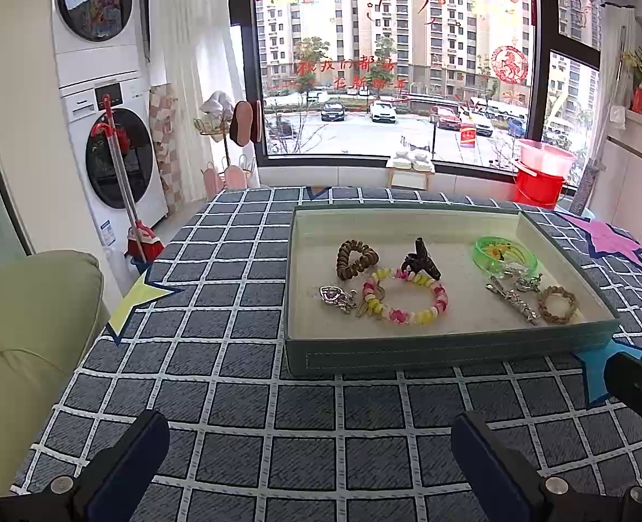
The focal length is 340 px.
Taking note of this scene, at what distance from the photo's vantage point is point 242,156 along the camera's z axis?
76.04 inches

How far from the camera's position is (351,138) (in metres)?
2.04

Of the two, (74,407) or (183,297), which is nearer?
(74,407)

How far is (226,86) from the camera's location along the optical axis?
174.7 cm

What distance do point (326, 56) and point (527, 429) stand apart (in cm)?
208.4

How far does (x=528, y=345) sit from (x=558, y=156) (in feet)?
6.20

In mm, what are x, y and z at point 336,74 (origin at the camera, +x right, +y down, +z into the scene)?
(101, -1134, 1829)

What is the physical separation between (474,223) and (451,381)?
0.23 metres

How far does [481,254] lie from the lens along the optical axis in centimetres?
31.9

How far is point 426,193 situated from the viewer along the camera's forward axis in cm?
49.7

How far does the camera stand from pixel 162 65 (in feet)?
5.33

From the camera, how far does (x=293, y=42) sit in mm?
1733

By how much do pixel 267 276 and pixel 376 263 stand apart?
107 mm

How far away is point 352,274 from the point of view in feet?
0.97

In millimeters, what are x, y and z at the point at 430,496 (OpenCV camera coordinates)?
(61, 123, 143)

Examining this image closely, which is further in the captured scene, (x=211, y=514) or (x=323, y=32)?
(x=323, y=32)

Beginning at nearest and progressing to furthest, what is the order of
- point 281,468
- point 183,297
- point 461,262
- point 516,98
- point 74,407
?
1. point 281,468
2. point 74,407
3. point 183,297
4. point 461,262
5. point 516,98

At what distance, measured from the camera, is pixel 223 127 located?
5.559 ft

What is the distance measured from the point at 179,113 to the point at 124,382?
1.85 meters

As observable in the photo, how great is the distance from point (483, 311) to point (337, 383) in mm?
146

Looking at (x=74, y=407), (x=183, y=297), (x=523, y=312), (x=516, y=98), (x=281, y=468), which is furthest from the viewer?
(x=516, y=98)

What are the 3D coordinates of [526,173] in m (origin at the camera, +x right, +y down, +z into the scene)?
(1.165, -0.542, 1.655)
